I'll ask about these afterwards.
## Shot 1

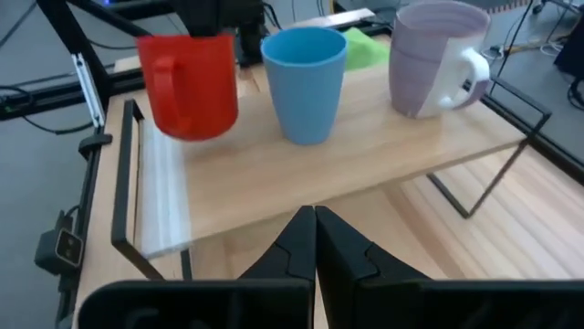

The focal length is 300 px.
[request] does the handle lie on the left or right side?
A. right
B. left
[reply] A
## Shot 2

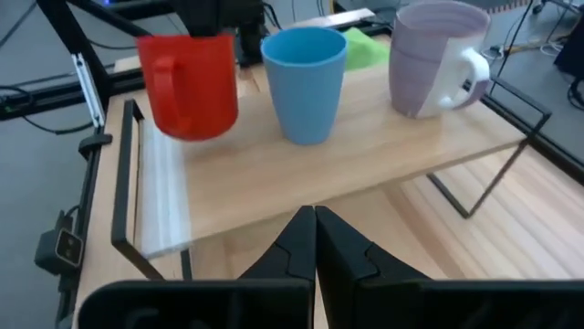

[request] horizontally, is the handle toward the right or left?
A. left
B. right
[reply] B
